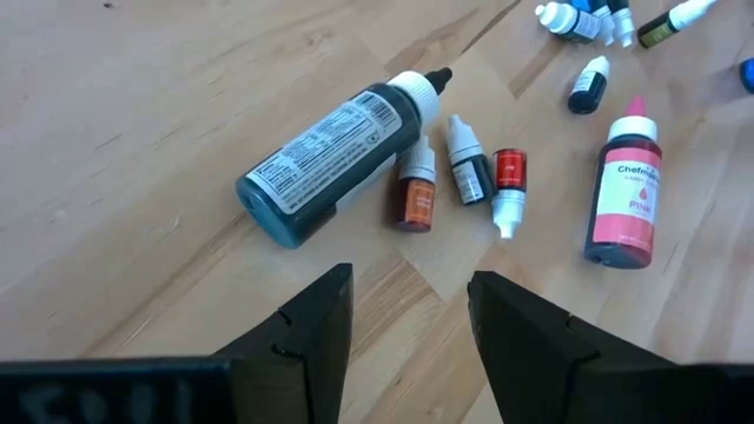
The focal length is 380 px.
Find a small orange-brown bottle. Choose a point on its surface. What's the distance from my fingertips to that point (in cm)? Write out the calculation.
Where the fingertips would meet: at (415, 284), depth: about 11.0 cm
Small orange-brown bottle: at (415, 206), depth: about 18.8 cm
Forward = object depth - fingertip depth = 18.8 - 11.0 = 7.8 cm
Right of the fingertips: about 0.7 cm
Down from the fingertips: about -2.5 cm
Total distance = sqrt(forward^2 + right^2 + down^2) = sqrt(7.8^2 + 0.7^2 + (-2.5)^2) = 8.2 cm
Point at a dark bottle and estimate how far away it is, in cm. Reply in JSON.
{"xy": [295, 190], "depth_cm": 14.7}
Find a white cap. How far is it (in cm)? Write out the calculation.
Location: (409, 80)
Edges: (401, 73), (435, 117)
Span in the image = sqrt((435 - 401)^2 + (117 - 73)^2) = 56 px
True span: about 2.7 cm
Depth = focal length * true span / span in the image = 380 * 2.7 / 56 = 18.3 cm
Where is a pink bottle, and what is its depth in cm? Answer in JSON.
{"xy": [627, 184], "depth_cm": 23.5}
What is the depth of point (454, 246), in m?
0.218
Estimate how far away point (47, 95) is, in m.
0.146
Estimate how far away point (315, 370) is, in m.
0.063
